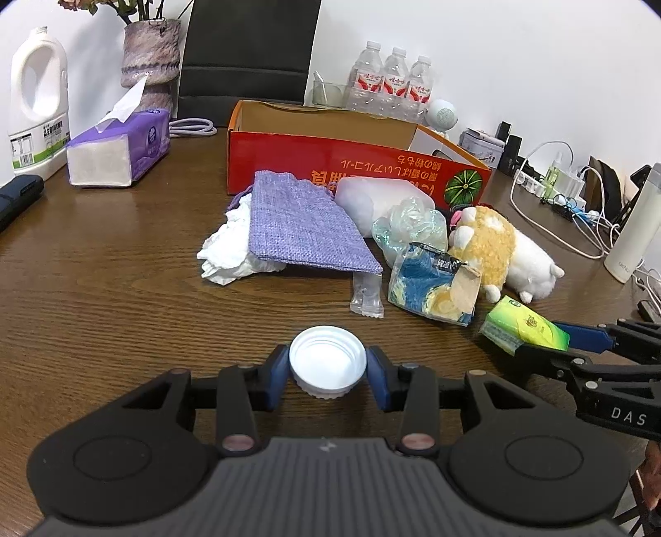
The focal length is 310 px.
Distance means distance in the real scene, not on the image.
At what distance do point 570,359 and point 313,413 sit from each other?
0.496ft

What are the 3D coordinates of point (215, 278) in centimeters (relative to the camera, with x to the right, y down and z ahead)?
(-7.8, 0.1, 20.2)

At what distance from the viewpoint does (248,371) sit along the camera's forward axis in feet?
0.339

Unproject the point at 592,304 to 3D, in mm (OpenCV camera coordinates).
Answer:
(341, 35, 291)

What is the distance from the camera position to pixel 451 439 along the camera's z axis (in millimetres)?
146

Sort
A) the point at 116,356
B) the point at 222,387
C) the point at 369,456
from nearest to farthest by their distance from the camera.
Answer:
the point at 369,456, the point at 222,387, the point at 116,356

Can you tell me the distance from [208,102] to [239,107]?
19.5cm

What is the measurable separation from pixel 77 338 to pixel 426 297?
0.246 meters

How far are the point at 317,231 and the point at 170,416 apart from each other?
185 millimetres

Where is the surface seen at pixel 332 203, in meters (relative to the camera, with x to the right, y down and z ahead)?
(0.003, -0.070, 0.290)

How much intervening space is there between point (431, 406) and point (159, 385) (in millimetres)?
82

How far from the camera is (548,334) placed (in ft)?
0.564

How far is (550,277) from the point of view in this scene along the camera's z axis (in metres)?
0.240

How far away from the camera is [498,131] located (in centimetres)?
72.8

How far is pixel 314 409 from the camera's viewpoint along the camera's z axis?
0.503 feet

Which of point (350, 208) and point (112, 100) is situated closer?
point (350, 208)

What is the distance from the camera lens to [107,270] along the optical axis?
0.648ft

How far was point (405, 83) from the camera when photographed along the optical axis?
1.946 ft

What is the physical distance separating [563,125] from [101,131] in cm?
118.0

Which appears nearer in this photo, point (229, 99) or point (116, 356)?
point (116, 356)

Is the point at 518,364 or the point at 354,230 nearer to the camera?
the point at 518,364

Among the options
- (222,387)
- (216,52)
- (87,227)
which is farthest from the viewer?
(216,52)

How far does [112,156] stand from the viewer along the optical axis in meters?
0.267
